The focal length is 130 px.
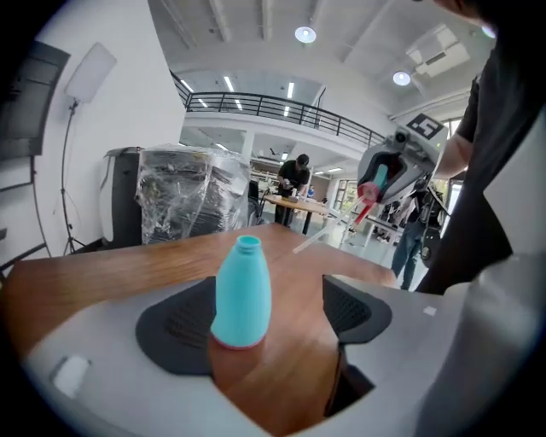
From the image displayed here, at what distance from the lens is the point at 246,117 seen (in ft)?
10.590

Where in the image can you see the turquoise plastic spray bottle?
(241, 289)

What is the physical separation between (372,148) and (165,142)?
247.6cm

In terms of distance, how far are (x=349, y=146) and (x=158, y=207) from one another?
4773 millimetres

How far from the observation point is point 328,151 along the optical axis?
3.715m

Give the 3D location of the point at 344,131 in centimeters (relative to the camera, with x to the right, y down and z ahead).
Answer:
(236.7, -276.5, 350.4)

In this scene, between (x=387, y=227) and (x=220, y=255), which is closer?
(x=220, y=255)

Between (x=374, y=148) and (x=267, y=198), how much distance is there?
4.910 feet

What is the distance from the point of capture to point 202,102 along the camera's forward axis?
318.0 centimetres

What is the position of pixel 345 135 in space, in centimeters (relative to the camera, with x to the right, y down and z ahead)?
(238.5, -261.3, 352.7)

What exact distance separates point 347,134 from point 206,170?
4816 millimetres

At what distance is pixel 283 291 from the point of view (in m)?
0.242

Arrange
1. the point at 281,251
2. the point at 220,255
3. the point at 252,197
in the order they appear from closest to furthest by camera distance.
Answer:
the point at 220,255 < the point at 281,251 < the point at 252,197

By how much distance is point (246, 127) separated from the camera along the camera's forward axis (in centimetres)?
333.7

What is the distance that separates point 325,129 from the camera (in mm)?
3628

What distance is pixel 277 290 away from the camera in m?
0.241

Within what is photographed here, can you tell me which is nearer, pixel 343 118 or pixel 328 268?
pixel 328 268

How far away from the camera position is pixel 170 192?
0.432 m
